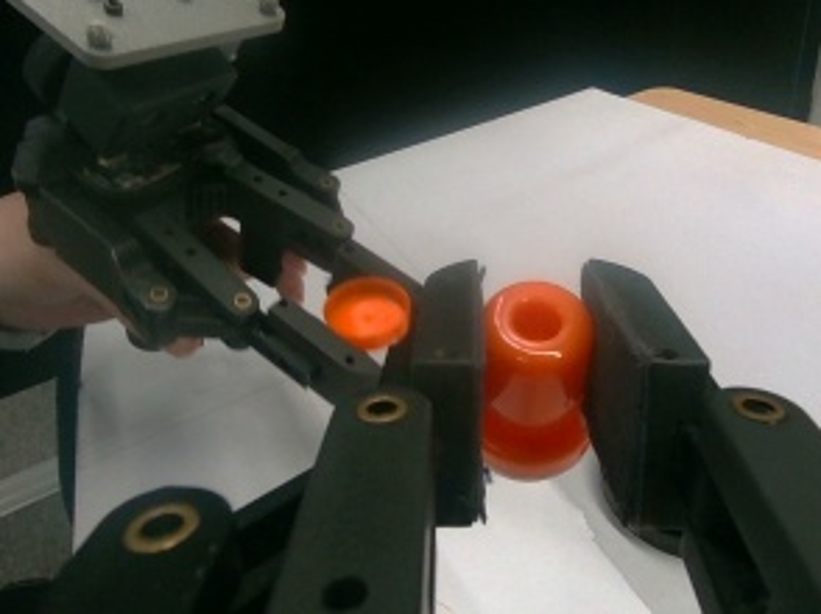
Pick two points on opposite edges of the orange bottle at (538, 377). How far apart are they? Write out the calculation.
Real size ≈ 3.2 cm
Edges: (536, 479), (541, 283)
Size in pixels = √((541 - 536)² + (479 - 283)²) = 196 px
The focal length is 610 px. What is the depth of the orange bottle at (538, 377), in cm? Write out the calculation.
Depth = focal length · real size / size in pixels = 610 · 3.2 / 196 = 10.0 cm
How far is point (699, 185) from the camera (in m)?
0.43
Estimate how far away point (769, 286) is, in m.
0.33
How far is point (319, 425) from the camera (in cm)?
28.5
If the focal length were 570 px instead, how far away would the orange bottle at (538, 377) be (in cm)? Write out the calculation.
Depth = focal length · real size / size in pixels = 570 · 3.2 / 196 = 9.3 cm
